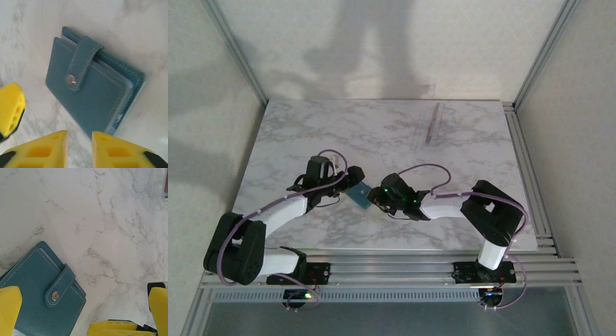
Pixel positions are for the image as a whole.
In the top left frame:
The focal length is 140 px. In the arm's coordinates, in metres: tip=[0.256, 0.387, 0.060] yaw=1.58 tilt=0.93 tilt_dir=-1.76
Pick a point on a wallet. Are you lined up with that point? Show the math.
Wallet: at (89, 90)
Going straight down, the gripper lands at: (107, 124)
Offset right in the picture ≈ -0.020 m
Offset up in the picture ≈ 0.024 m
Picture right, in the arm's axes = (cos(yaw), sin(yaw)) = (cos(1.58), sin(1.58)) = (-0.009, 1.000)
Picture up, in the arm's axes = (-sin(yaw), cos(yaw)) = (-1.000, -0.009)
Move = offset right · picture right + offset up · picture up = -0.020 · (-0.009, 1.000) + 0.024 · (-1.000, -0.009) = (-0.024, -0.020) m
New position = tip + move = (0.256, 0.387) + (-0.024, -0.020) = (0.232, 0.367) m
Distance to move = √((-0.024)² + (-0.020)²) = 0.031 m
Lined up (within 0.02 m)? 0.031 ≥ 0.02, so no
